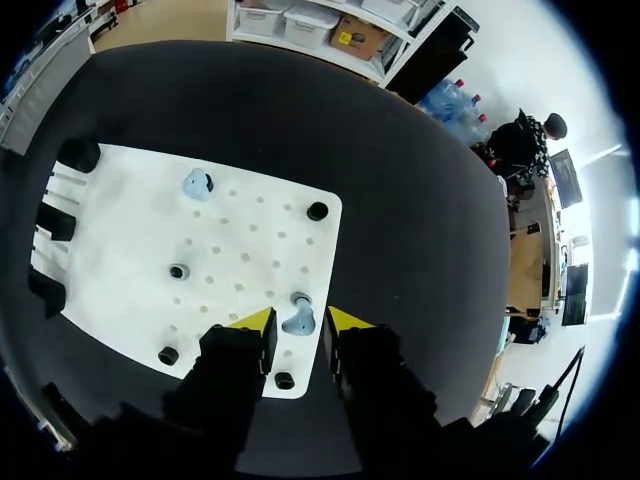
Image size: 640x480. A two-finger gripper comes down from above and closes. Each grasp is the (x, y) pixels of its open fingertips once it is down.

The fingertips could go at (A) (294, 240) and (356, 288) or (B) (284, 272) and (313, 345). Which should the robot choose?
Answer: B

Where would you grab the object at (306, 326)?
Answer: [[270, 293], [318, 324]]

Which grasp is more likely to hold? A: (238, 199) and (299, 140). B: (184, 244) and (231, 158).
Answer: B

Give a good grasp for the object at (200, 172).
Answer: [[178, 211], [226, 180]]

